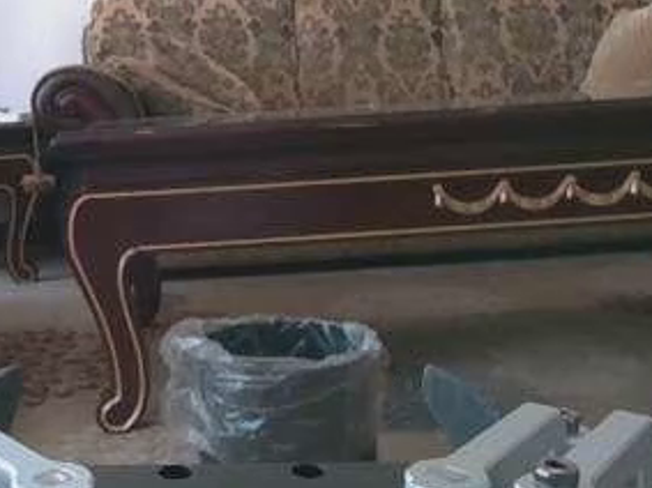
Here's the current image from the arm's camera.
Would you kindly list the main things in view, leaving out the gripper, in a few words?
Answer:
Sofa, dark table, lined bin, cushion
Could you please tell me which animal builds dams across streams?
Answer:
The beaver
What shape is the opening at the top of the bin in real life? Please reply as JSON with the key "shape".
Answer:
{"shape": "round"}
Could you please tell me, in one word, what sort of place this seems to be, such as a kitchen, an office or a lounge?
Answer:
Lounge
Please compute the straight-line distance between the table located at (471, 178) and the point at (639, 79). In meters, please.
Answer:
The distance is about 1.62 m.
